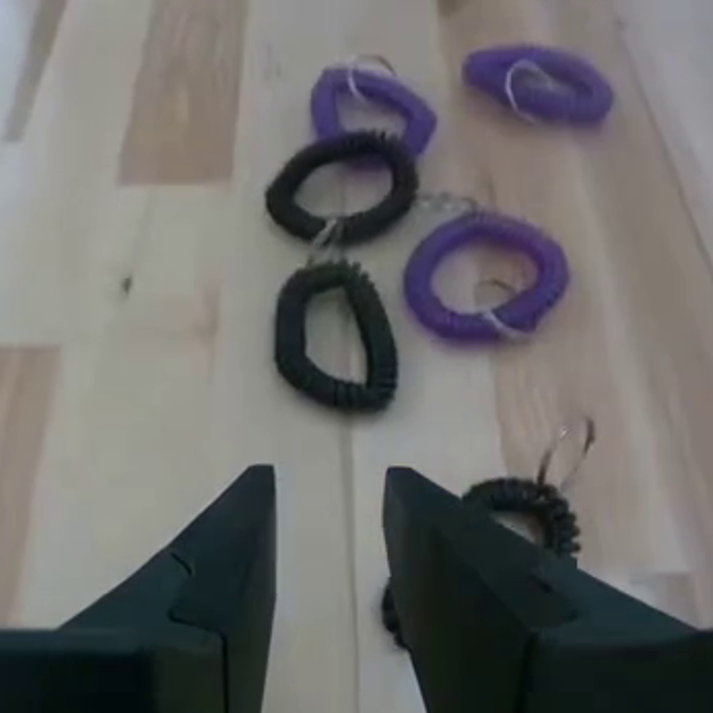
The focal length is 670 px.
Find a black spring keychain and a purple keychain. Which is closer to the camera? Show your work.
Black spring keychain: at (334, 233), depth ≈ 23.5 cm
Purple keychain: at (507, 322), depth ≈ 21.2 cm
Comparison: 21.2 < 23.5
Closer to the camera: purple keychain
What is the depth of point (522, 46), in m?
0.276
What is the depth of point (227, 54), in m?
0.299
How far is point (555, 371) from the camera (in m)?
0.208
